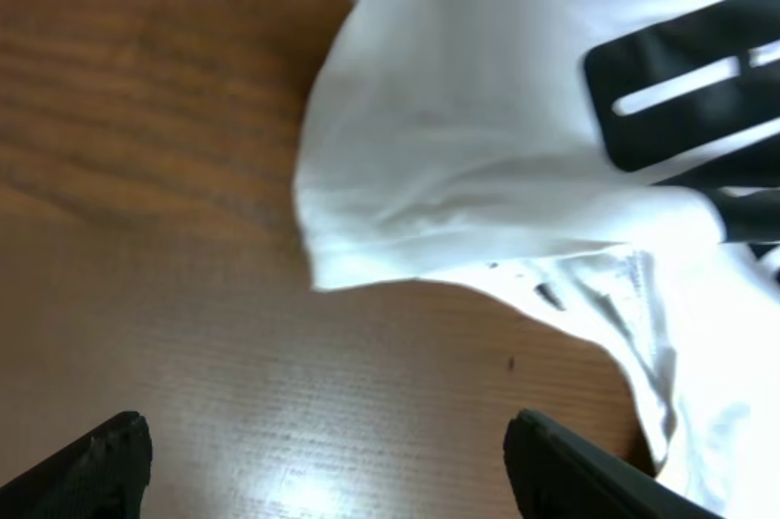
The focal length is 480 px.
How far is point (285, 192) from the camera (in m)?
0.19
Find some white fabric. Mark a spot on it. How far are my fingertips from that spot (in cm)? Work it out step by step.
Where the fingertips would meet: pixel (324, 436), depth ≈ 9.5 cm
White fabric: pixel (462, 189), depth ≈ 18.7 cm
Forward = object depth - fingertip depth = 18.7 - 9.5 = 9.2 cm
Right of the fingertips ≈ 5.3 cm
Down from the fingertips ≈ -6.4 cm
Straight-line distance = sqrt(forward^2 + right^2 + down^2) = sqrt(9.2^2 + 5.3^2 + (-6.4)^2) = 12.4 cm
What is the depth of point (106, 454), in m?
0.08
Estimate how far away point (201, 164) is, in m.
0.19
